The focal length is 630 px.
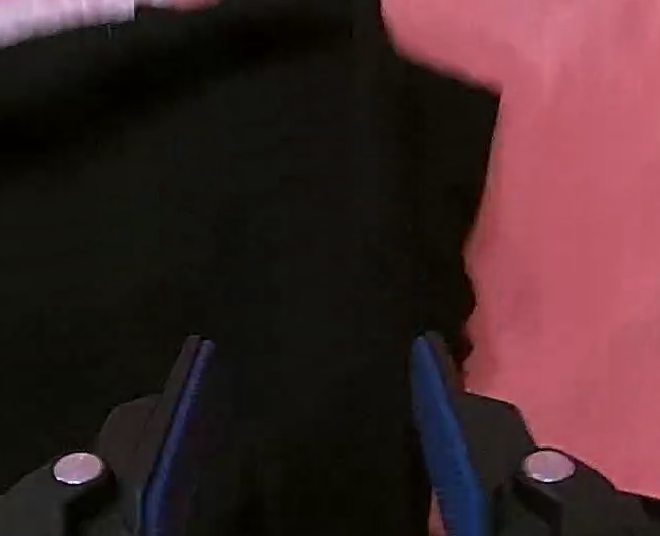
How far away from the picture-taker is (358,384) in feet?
0.61

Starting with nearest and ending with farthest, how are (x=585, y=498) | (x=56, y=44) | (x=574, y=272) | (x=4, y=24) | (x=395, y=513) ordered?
(x=585, y=498) → (x=395, y=513) → (x=574, y=272) → (x=56, y=44) → (x=4, y=24)

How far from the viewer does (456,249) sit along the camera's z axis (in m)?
0.22

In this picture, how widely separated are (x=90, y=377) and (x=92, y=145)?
0.344 feet

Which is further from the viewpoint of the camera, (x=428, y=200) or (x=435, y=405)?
(x=428, y=200)

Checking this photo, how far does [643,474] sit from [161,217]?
19.6 cm

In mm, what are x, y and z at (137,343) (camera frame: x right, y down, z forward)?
(-67, 27, 212)

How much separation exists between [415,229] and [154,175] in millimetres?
106

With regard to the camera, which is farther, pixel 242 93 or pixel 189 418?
pixel 242 93

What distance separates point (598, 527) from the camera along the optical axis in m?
0.07

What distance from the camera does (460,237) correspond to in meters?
0.22

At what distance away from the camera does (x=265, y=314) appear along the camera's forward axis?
205mm

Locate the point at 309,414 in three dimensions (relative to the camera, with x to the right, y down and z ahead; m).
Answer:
(-0.006, 0.045, 0.187)

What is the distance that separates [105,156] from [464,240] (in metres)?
0.15

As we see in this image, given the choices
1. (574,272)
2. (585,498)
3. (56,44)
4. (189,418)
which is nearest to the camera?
(585,498)

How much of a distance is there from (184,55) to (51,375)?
143mm

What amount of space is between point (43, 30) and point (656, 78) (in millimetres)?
319

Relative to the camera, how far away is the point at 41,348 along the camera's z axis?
0.22 m

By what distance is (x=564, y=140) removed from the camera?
0.25 m

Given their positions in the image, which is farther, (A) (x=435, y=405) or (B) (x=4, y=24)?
(B) (x=4, y=24)

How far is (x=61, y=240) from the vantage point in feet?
0.78

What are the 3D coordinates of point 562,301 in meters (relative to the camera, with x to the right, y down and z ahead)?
(0.083, 0.013, 0.214)

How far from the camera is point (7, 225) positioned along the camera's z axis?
0.25 meters
